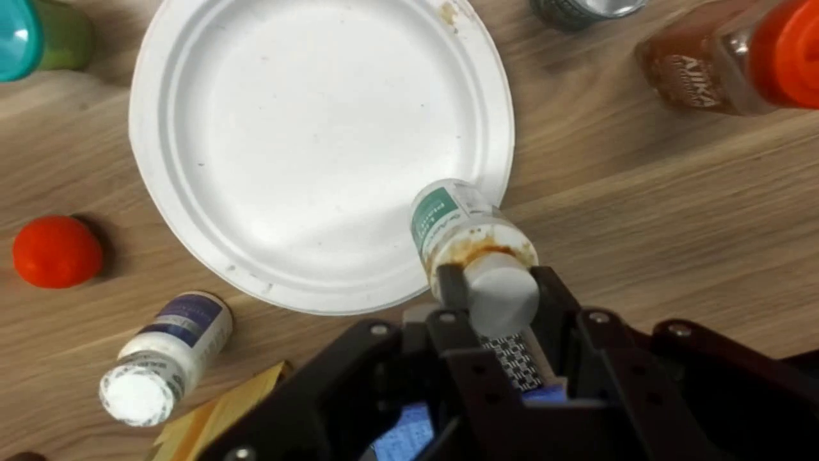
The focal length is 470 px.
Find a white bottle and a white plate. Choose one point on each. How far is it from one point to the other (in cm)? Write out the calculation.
White bottle: pixel (166, 356), depth ≈ 25.9 cm
White plate: pixel (317, 104), depth ≈ 28.1 cm
Gap across the image ≈ 16.5 cm
Depth gap = 28.1 - 25.9 = 2.2 cm
Distance = √(gap across the image² + depth gap²) = √(16.5² + 2.2²) = 16.6 cm
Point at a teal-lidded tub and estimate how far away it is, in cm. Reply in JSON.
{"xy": [47, 29], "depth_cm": 22.9}
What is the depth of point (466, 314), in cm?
13.6
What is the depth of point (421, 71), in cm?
27.4
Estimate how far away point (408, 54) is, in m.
0.27
